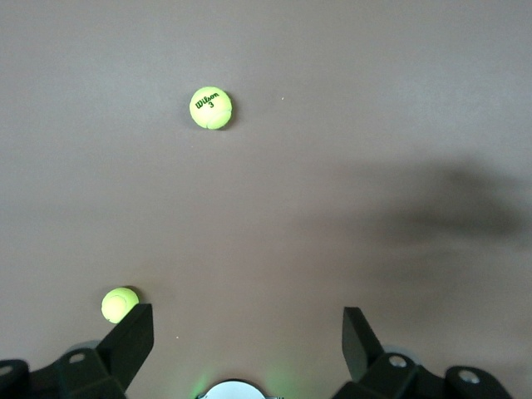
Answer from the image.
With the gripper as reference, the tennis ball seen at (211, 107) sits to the left.
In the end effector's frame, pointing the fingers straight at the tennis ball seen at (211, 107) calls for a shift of 8.1 cm to the left and 18.3 cm up.
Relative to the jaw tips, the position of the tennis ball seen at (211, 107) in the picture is higher.
